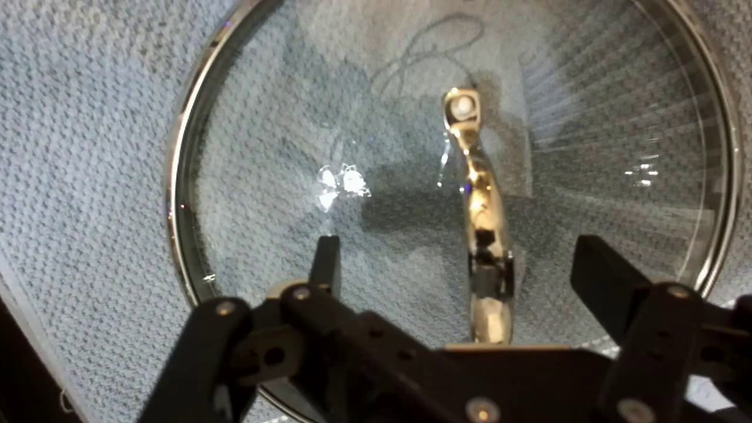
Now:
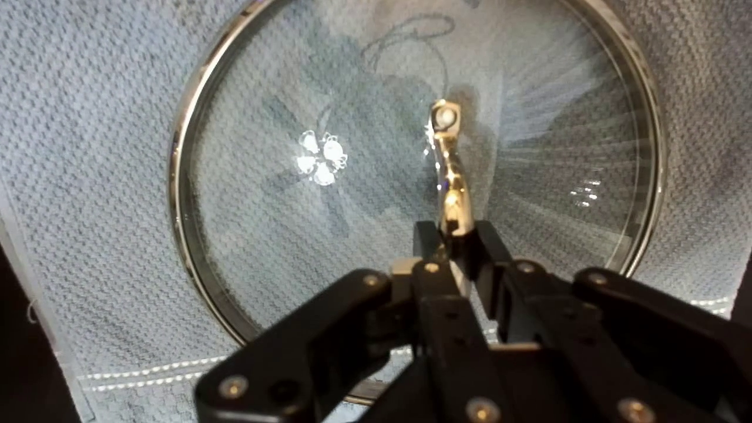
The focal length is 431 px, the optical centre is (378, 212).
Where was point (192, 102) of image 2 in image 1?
[176, 148]
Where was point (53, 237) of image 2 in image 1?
[69, 319]
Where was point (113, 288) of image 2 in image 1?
[138, 363]
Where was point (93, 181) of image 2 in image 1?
[98, 253]
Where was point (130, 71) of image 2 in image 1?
[114, 131]
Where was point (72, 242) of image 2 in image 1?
[89, 321]
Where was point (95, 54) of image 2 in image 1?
[77, 121]
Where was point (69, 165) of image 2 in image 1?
[73, 240]
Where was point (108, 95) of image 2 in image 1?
[97, 161]
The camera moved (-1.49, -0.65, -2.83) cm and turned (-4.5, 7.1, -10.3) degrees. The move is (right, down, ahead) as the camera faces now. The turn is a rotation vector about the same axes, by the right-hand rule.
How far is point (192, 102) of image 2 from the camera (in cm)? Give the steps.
Match in image 1: (176, 148)
Lens distortion: small
With the camera's turn undone = (176, 148) rotated by (4.5, -7.1, 10.3) degrees = (122, 64)
Disparity in x = 122 − 192 = -70 px
Pixels from centre = 122 − 378 = -256 px
Depth = (focal length × move right − pixels from centre × move ahead) / disparity = (431 × (-1.49) − (-256) × (-2.83)) / (-70) = (-642.19 − 724.48) / (-70) = -1366.67 / (-70) = 19.5 cm
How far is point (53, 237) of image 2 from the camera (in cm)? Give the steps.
Match in image 1: (69, 319)
Lens distortion: small
With the camera's turn undone = (69, 319) rotated by (4.5, -7.1, 10.3) degrees = (-29, 226)
Disparity in x = -29 − 53 = -82 px
Pixels from centre = -29 − 378 = -407 px
Depth = (focal length × move right − pixels from centre × move ahead) / disparity = (431 × (-1.49) − (-407) × (-2.83)) / (-82) = (-642.19 − 1151.81) / (-82) = -1794 / (-82) = 21.9 cm
